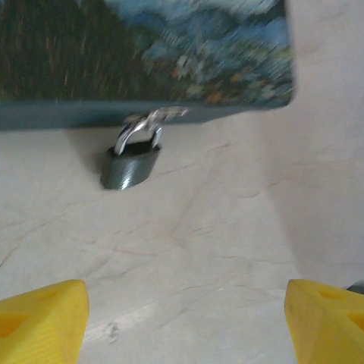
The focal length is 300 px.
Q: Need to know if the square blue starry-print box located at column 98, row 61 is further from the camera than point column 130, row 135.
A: No
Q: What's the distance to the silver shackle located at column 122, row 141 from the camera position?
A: 15.2 centimeters
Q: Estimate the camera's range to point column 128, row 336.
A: 18.9 centimeters
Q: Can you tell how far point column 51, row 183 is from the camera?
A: 16.4 centimeters
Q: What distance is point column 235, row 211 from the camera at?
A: 24.9 centimeters
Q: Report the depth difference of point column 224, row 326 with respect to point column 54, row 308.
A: 16.8 centimeters
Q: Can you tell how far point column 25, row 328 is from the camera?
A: 6.3 centimeters
